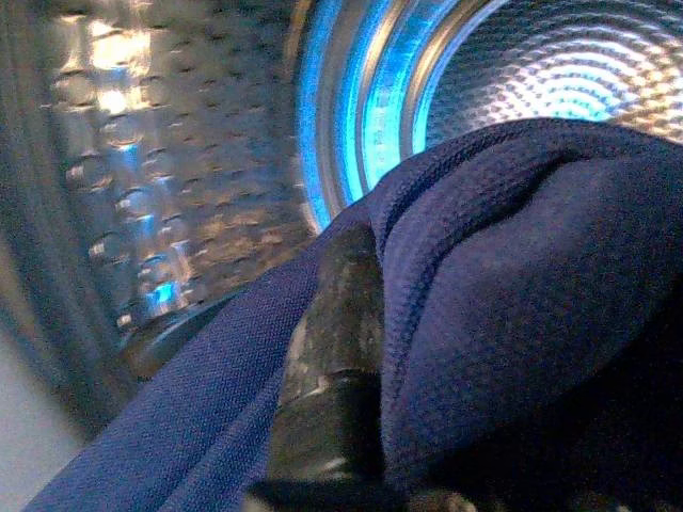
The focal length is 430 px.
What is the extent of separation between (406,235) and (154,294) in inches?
14.28

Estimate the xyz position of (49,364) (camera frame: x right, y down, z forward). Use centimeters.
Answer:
(-16.9, 6.5, 24.6)

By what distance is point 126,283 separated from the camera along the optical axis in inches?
13.77

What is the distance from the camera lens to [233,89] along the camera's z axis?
435 millimetres

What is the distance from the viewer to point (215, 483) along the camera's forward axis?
0.081 meters

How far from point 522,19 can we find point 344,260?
45.9 cm

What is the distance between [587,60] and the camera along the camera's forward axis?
406 mm

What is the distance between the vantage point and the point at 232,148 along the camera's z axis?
0.445 metres

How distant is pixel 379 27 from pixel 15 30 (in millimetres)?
334

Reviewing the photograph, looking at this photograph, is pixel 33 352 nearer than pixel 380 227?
No

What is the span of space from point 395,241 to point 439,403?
0.023 metres

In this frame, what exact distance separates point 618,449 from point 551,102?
450 millimetres

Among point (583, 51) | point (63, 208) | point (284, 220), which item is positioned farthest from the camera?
point (284, 220)

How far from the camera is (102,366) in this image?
11.26 inches

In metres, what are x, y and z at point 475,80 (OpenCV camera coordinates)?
(0.145, -0.187, 0.471)

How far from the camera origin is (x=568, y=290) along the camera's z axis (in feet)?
0.165

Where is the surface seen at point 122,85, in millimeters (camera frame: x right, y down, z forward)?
(-180, -134, 348)

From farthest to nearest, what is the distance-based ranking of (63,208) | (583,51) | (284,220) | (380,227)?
(284,220), (583,51), (63,208), (380,227)

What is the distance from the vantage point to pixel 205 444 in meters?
0.087

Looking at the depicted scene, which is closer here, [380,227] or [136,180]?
[380,227]

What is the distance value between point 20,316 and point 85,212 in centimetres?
10.6

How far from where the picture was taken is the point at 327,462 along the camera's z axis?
50 millimetres

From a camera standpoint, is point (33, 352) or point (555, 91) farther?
point (555, 91)
